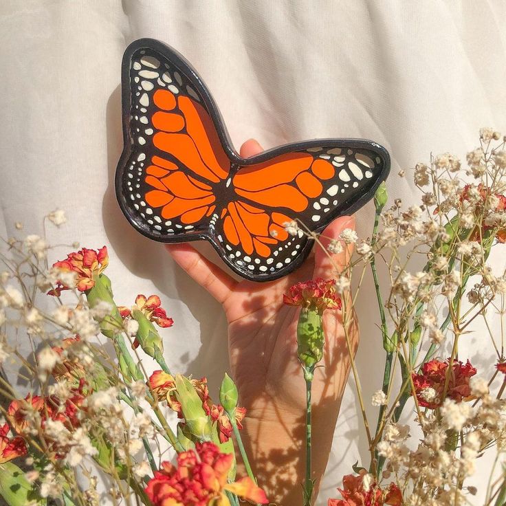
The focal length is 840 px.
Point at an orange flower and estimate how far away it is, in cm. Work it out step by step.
Position in the image: (201, 480)
Endpoints: (150, 480), (253, 481)
Size in pixels = sqrt((253 - 150)^2 + (481 - 480)^2) = 103 px
True size ≈ 4.5 cm
Depth = focal length * true size / size in pixels = 840 * 4.5 / 103 = 36.7 cm
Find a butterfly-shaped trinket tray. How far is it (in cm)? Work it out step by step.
Position in the image: (221, 181)
Endpoints: (124, 123), (348, 214)
Size in pixels = sqrt((348 - 124)^2 + (214 - 123)^2) = 242 px
True size ≈ 15.4 cm
Depth = focal length * true size / size in pixels = 840 * 15.4 / 242 = 53.5 cm
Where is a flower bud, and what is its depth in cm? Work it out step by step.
Position in the image: (310, 340)
Endpoints: (309, 380), (310, 309)
Size in pixels = sqrt((310 - 309)^2 + (380 - 309)^2) = 71 px
True size ≈ 3.8 cm
Depth = focal length * true size / size in pixels = 840 * 3.8 / 71 = 45.0 cm
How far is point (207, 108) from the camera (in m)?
0.521
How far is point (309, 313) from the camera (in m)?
0.454
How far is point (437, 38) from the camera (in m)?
0.508
